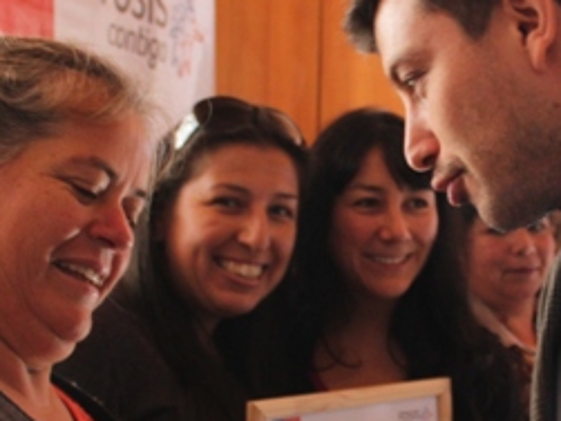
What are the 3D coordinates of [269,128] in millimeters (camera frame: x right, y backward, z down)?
(-19, -2141, -153)

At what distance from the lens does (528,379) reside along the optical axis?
2252mm

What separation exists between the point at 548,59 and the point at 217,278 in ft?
3.37

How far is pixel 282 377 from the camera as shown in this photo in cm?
217

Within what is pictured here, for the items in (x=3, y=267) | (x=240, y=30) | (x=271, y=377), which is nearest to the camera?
(x=3, y=267)

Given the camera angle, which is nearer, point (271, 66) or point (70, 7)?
point (70, 7)

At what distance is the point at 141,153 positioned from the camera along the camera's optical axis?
1.26 m

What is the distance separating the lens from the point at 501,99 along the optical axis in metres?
1.17

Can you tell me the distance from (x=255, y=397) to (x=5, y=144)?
1.03 m

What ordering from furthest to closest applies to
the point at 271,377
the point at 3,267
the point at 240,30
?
the point at 240,30, the point at 271,377, the point at 3,267

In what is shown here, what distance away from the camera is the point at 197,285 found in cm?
208

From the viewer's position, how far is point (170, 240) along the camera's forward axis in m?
2.12

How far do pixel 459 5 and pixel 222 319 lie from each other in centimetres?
113

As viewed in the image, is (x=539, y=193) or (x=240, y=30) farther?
(x=240, y=30)

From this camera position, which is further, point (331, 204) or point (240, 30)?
point (240, 30)

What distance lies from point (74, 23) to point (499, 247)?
3.56 feet

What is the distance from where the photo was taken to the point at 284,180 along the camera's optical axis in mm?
2135

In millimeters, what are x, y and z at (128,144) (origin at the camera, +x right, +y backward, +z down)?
(-158, -1224, -69)

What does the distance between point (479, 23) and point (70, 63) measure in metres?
0.43

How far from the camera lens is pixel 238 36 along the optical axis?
11.6 ft

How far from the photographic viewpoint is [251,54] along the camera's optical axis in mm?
3589

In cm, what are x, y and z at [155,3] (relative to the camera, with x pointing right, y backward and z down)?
(-30, -284, -51)

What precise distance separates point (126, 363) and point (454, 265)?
799 millimetres
